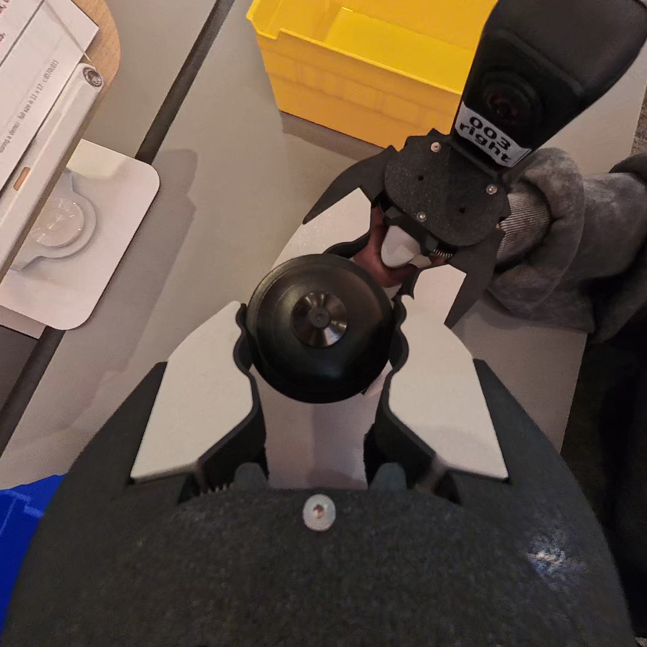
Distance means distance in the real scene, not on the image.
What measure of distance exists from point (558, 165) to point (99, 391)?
486 mm

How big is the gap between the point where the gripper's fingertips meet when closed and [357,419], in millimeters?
204

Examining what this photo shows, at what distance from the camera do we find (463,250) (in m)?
0.16

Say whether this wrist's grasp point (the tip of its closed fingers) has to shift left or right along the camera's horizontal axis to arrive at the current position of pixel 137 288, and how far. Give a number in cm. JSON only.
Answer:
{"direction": "left", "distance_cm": 22.1}

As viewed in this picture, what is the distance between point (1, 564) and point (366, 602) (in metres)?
0.36

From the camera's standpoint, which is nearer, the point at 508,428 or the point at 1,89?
the point at 508,428

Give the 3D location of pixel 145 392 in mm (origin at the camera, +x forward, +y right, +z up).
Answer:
(78, -51, -20)

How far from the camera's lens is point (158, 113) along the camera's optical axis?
35.9cm

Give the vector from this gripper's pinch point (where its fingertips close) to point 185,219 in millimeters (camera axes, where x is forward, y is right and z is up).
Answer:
(195, -171, 119)

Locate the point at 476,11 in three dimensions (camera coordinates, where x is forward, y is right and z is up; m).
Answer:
(0.338, 0.190, 0.388)

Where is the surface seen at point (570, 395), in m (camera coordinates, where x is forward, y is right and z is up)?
(0.310, 0.282, -0.082)

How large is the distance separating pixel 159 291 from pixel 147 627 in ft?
1.13

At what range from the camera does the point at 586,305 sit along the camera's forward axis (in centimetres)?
32.1

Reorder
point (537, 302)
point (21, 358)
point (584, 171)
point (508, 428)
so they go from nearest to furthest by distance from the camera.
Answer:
1. point (508, 428)
2. point (537, 302)
3. point (21, 358)
4. point (584, 171)

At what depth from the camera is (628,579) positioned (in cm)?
28.5

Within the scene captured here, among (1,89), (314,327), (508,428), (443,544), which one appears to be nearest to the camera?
(443,544)

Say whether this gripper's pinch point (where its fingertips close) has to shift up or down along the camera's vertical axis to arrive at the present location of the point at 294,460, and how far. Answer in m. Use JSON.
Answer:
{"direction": "down", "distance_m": 0.161}

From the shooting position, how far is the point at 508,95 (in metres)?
0.10

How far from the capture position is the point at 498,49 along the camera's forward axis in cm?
9.0

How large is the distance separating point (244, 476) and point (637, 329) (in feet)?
1.52

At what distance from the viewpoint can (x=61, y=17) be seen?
20.4 centimetres

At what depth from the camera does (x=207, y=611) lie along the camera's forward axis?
0.126 feet

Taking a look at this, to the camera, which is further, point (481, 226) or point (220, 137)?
point (220, 137)

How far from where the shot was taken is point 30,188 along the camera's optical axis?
199mm

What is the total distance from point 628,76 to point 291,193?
0.49m

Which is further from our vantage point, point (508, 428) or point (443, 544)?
point (508, 428)

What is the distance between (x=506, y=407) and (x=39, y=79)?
355 millimetres
